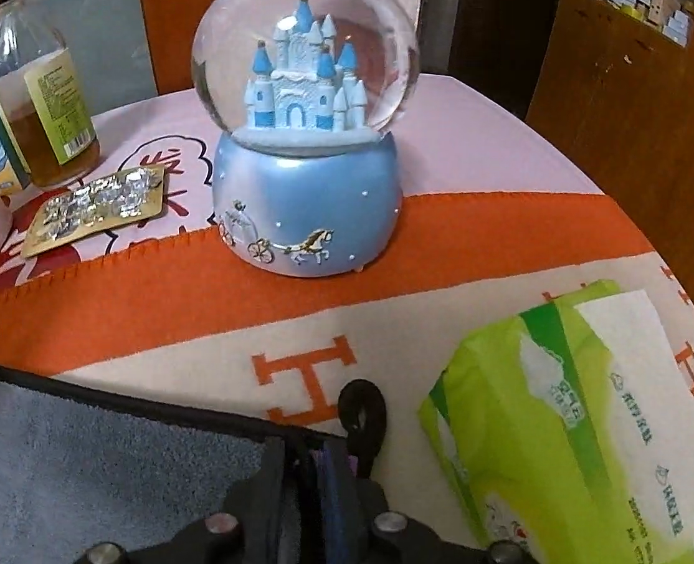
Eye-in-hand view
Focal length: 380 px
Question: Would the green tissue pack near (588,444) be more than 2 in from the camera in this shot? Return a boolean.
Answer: True

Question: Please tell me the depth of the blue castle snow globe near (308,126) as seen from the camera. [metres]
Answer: The depth is 0.156 m.

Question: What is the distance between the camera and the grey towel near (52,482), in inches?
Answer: Its depth is about 4.2 in.

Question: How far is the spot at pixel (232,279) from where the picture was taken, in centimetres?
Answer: Estimated at 19.8 cm.

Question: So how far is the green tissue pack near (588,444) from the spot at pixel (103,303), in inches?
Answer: approx 9.0 in

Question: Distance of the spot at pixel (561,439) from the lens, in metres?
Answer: The spot at pixel (561,439) sits about 0.089 m away.

